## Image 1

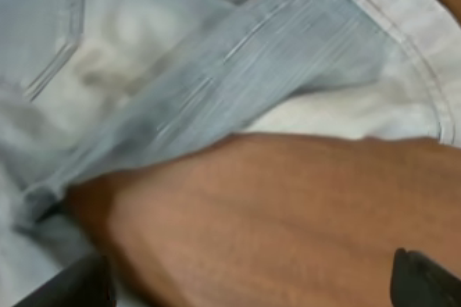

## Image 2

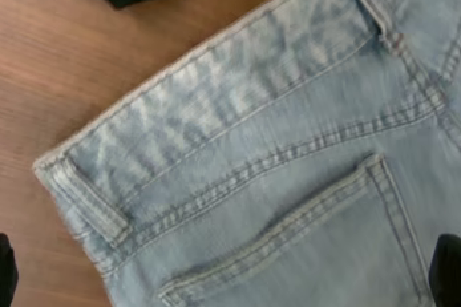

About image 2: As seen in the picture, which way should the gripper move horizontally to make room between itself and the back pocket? left
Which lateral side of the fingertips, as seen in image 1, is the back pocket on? left
